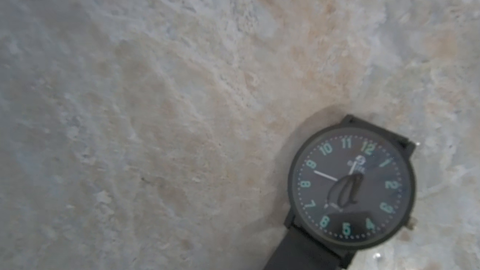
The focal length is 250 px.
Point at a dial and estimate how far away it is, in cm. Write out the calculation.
Position in the image: (352, 174)
Edge pixels: (291, 168), (412, 206)
Apparent size = √((412 − 291)² + (206 − 168)²) = 127 px
Real size ≈ 3.9 cm
Distance from the camera = focal length × real size ÷ apparent size = 250 × 3.9 ÷ 127 = 7.7 cm
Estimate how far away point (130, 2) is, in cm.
9.0
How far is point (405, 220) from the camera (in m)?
0.077
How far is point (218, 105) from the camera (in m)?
0.094
